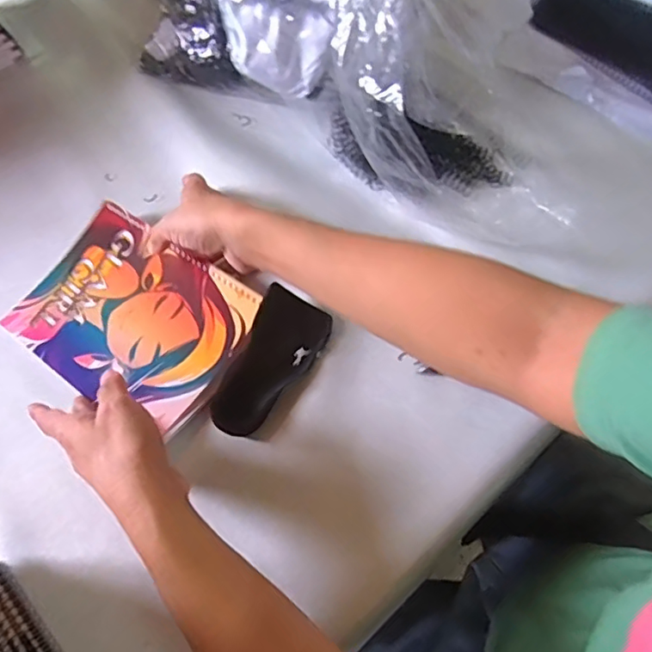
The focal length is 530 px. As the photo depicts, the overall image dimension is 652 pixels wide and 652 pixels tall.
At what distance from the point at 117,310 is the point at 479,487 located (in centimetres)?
32.6

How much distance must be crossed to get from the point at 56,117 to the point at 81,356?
1.007 feet

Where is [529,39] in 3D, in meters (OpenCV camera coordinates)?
(0.213, -0.299, 0.543)

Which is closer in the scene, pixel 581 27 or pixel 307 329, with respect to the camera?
pixel 307 329

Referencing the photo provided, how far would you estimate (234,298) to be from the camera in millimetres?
440

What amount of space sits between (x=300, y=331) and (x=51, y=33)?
1.706 feet

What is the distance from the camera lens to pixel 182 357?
43.4cm

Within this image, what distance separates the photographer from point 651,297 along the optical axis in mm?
426

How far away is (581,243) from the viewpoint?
444 mm

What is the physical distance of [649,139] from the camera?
482 mm

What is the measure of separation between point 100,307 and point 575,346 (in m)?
0.380

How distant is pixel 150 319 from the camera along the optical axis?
0.450 m

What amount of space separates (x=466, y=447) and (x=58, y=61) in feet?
2.038

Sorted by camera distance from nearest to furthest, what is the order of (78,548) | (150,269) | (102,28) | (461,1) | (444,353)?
(444,353) → (78,548) → (150,269) → (461,1) → (102,28)

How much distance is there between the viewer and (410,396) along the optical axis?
1.344 feet

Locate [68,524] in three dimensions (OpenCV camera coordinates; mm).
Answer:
(-188, 145, 398)

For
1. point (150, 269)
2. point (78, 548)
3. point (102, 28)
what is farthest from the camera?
point (102, 28)

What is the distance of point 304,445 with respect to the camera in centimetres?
40.1

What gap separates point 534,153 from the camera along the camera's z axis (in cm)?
49.5

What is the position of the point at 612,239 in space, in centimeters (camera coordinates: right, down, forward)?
(24.3, -7.3, 44.1)

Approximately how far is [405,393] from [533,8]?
43.5cm

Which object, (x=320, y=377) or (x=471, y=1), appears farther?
(x=471, y=1)

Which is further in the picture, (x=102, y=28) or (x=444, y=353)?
(x=102, y=28)
